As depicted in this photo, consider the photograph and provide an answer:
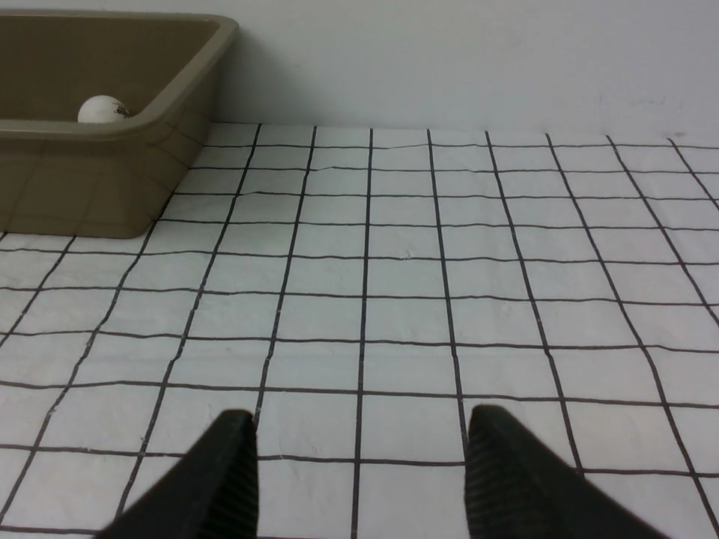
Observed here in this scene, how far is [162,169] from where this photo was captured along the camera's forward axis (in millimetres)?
449

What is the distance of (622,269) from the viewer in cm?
41.6

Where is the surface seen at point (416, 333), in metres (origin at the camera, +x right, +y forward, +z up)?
(0.030, 0.366, -0.035)

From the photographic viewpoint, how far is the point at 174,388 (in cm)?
33.1

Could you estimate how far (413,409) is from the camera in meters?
0.321

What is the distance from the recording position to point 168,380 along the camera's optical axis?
335mm

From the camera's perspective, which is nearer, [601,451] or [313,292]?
[601,451]

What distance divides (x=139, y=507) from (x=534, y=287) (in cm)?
34.3

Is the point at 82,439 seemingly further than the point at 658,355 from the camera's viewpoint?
No

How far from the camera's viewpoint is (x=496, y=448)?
9.8 centimetres

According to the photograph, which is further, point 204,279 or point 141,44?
point 141,44

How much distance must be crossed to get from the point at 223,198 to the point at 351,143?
0.420 feet

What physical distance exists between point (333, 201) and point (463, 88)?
0.529ft

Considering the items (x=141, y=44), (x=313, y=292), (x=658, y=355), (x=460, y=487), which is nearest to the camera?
(x=460, y=487)

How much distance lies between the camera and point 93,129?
0.366 meters

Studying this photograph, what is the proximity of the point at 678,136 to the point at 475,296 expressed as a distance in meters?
0.287

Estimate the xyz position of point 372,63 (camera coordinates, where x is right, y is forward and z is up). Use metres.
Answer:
(0.010, 0.555, 0.167)

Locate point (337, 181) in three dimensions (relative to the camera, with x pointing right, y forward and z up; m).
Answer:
(-0.017, 0.508, 0.066)

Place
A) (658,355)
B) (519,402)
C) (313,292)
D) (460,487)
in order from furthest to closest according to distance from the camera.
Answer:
(313,292)
(658,355)
(519,402)
(460,487)

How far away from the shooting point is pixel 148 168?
1.370ft

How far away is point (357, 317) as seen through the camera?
0.377 metres

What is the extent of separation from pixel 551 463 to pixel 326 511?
200 millimetres

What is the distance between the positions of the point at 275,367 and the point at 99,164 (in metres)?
0.161
